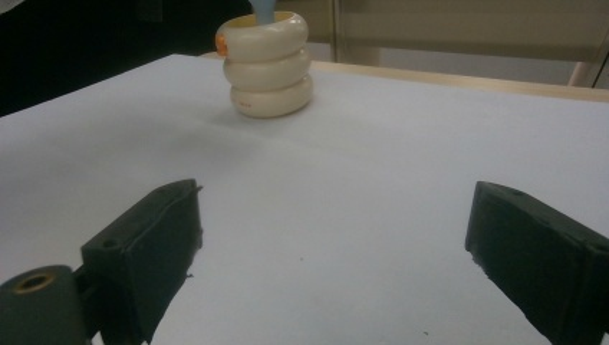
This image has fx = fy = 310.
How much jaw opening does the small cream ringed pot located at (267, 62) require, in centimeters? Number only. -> 9.4
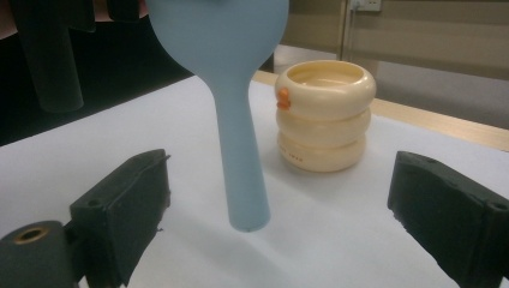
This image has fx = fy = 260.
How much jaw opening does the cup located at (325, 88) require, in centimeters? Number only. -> 9.7
